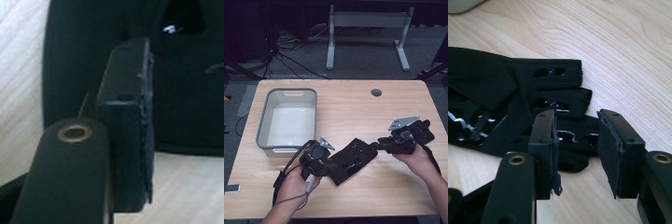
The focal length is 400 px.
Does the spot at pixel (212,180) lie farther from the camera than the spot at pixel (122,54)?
Yes.

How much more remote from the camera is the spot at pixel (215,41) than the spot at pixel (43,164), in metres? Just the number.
0.097

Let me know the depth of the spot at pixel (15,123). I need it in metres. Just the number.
0.179

